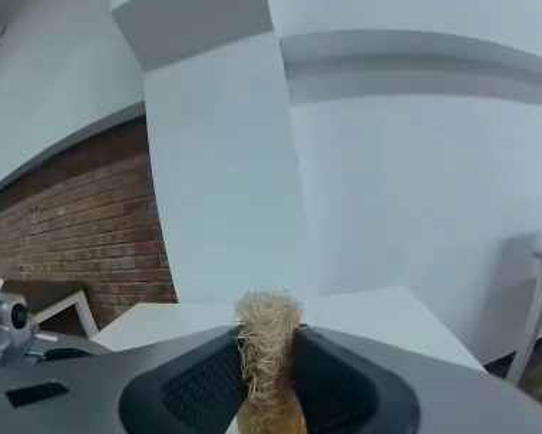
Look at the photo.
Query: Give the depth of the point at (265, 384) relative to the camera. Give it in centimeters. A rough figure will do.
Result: 9 cm
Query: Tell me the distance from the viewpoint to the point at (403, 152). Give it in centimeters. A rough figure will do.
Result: 64 cm
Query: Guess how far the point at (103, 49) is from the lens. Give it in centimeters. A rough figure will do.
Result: 59 cm
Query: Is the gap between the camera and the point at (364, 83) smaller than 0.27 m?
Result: No
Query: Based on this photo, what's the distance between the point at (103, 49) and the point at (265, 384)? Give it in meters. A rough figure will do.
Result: 1.09 m
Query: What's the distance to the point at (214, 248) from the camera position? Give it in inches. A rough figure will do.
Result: 23 in
